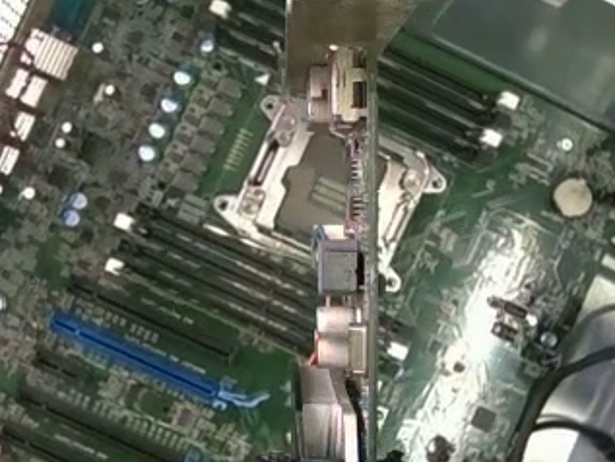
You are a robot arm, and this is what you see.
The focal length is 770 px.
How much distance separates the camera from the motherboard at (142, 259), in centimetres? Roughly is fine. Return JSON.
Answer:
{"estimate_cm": 38}
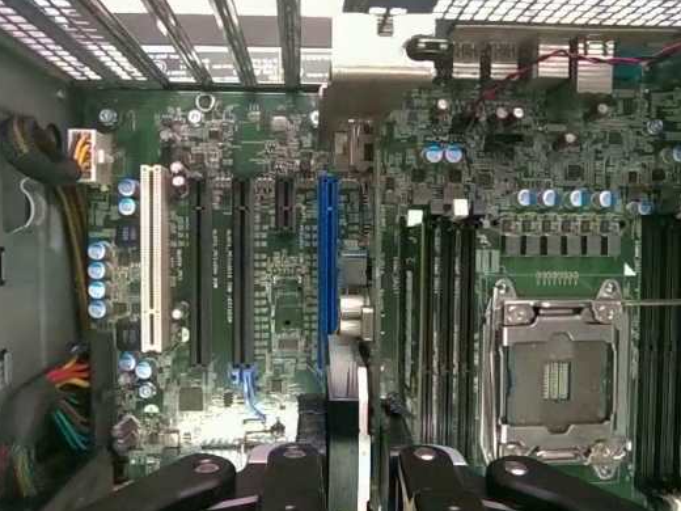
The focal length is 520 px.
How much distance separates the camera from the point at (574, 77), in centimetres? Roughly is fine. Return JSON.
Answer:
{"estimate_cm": 23}
